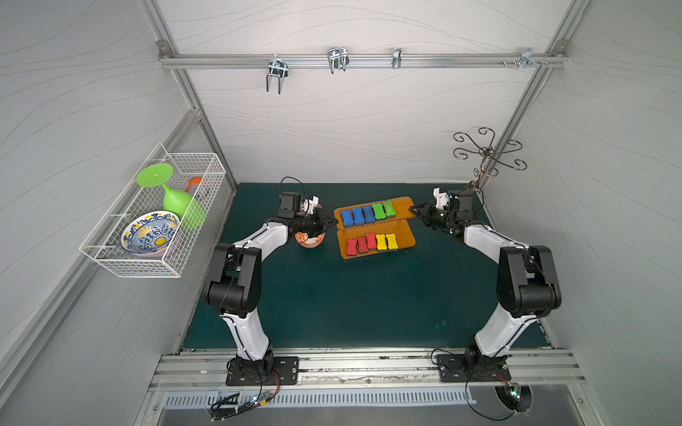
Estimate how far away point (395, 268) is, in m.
0.98
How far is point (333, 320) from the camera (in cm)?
85.1
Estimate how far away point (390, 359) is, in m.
0.79
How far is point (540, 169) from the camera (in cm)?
90.0
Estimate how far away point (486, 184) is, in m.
1.24
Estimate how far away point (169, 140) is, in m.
0.81
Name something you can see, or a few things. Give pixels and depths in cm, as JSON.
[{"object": "blue yellow patterned bowl", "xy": [152, 232], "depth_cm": 64.0}, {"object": "orange item in basket", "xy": [192, 181], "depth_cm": 78.8}, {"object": "aluminium base rail", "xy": [318, 371], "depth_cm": 76.7}, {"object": "metal jewelry stand", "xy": [488, 156], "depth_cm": 89.4}, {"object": "white wire basket", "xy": [162, 219], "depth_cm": 64.0}, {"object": "green plastic goblet", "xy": [156, 175], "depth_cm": 59.2}]
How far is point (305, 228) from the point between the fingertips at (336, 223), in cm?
13.8
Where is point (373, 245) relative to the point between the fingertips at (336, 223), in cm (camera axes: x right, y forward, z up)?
13.5, 6.7, -8.8
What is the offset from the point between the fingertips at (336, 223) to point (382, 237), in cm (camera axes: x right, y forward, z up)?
17.4, 9.1, -5.9
